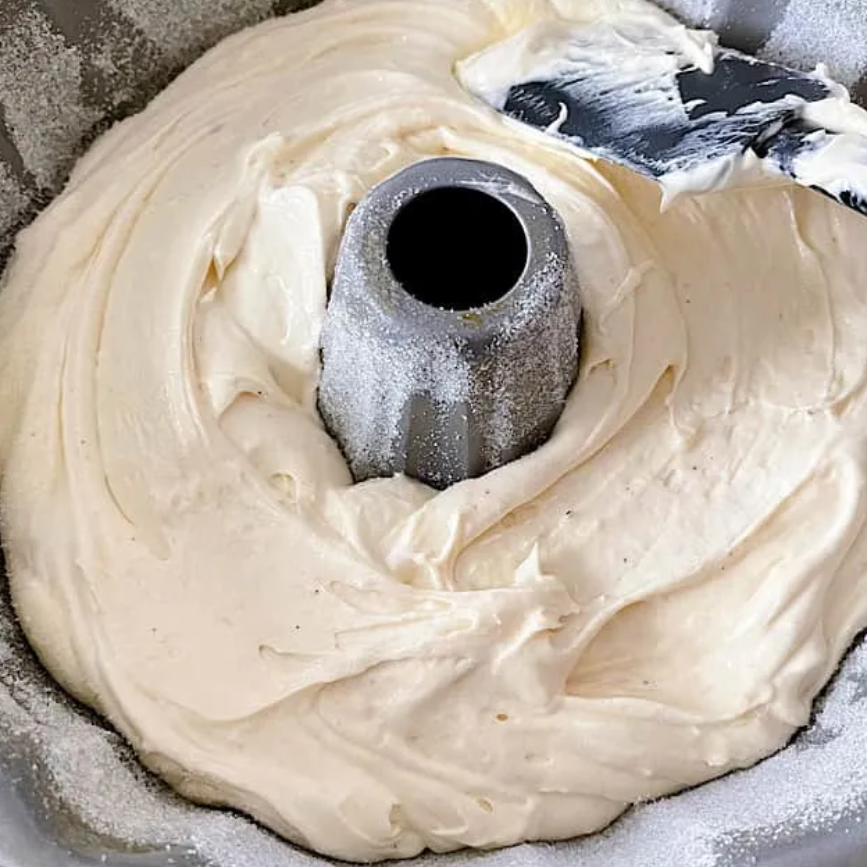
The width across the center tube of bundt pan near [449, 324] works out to 0.07 m.
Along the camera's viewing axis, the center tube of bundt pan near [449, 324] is 0.44 m out.
